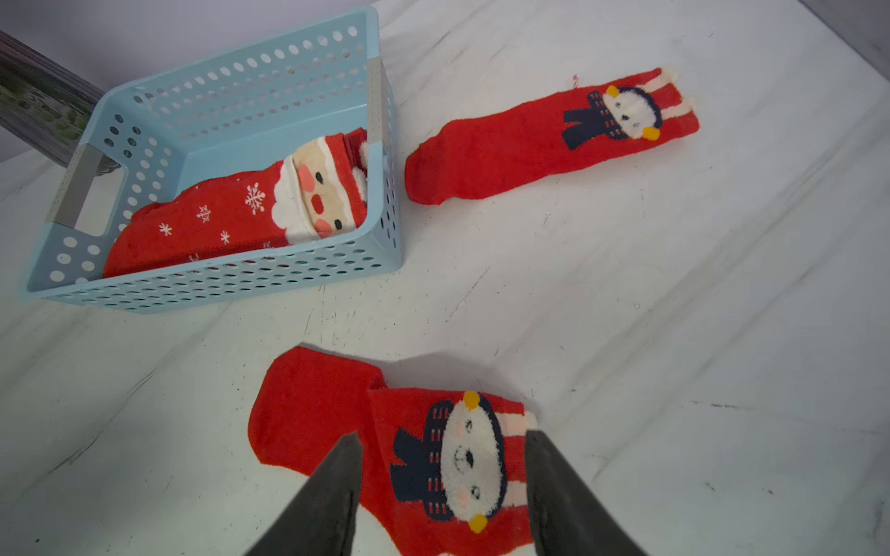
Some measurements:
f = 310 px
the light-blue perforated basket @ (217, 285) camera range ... 25.6 centimeters
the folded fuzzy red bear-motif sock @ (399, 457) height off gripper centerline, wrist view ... Down: 9.9 centimeters
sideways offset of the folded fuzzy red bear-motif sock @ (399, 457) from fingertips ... Left: 2.6 centimeters
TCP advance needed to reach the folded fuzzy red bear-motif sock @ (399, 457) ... 6.6 centimeters
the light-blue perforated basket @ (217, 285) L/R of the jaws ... Left
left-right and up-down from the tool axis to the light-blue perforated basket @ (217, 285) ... Left: 18.4 centimeters and down: 3.5 centimeters
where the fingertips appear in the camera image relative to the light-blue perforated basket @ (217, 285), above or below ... Below
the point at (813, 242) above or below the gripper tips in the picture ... Above
